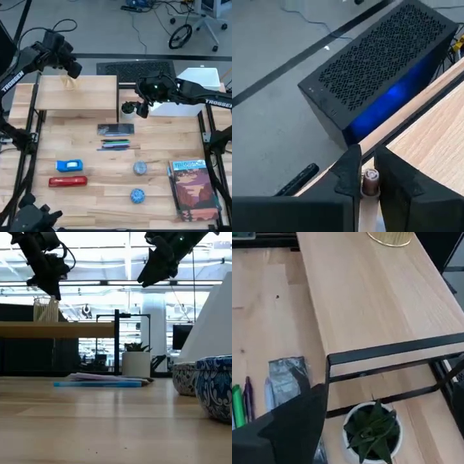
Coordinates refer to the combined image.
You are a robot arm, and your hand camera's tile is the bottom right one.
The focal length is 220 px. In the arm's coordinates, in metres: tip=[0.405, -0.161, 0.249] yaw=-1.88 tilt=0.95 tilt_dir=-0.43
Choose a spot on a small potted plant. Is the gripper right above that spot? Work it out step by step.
Small potted plant: pixel (372, 433)
Where the gripper would land: (349, 455)
Error right in the picture: about 0.022 m
Error up in the picture: about 0.022 m
Picture right, in the arm's axes = (cos(yaw), sin(yaw)) = (cos(-1.88), sin(-1.88)) = (-0.304, -0.953)
Picture up, in the arm's axes = (-sin(yaw), cos(yaw)) = (0.953, -0.304)
Move = error right * picture right + error up * picture up = 0.022 * (-0.304, -0.953) + 0.022 * (0.953, -0.304) = (0.014, -0.028) m
Target = tip + move = (0.405, -0.161) + (0.014, -0.028) = (0.419, -0.189) m
Length of the move = sqrt(0.014^2 + (-0.028)^2) = 0.031 m
Lined up (within 0.02 m)? 0.031 >= 0.02, so no
